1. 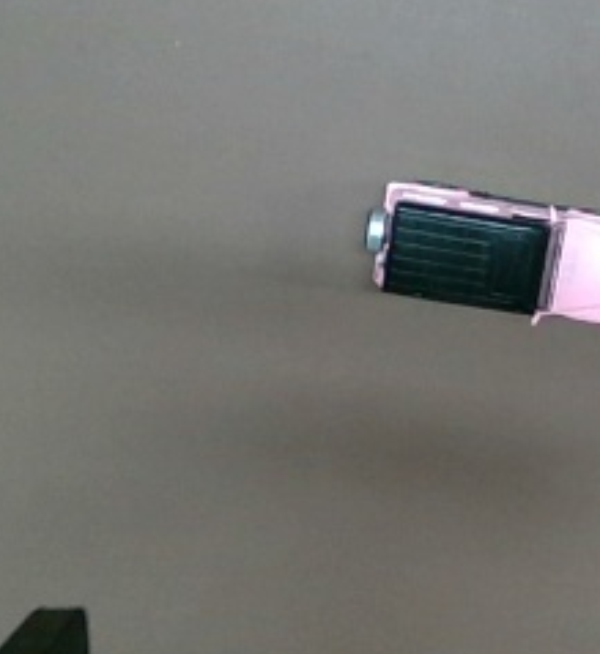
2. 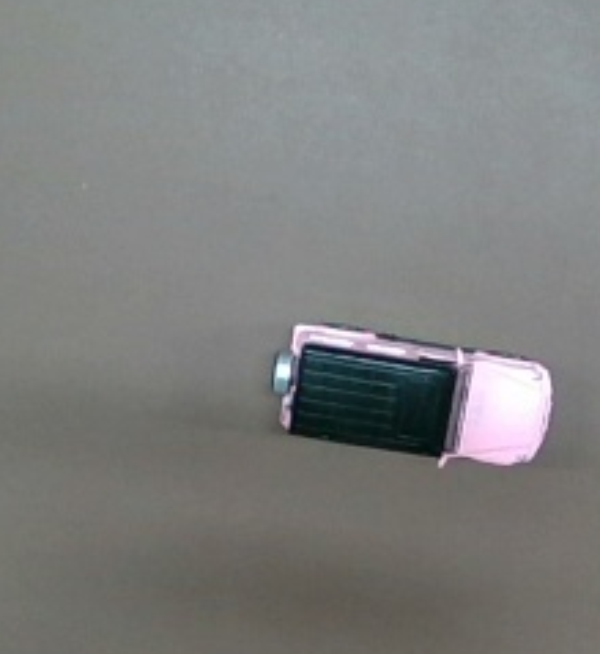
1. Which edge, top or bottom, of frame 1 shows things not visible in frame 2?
Bottom
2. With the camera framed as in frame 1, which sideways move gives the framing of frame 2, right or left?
Right
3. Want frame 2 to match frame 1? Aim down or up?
Down
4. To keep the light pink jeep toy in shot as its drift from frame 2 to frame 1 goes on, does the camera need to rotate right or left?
Right
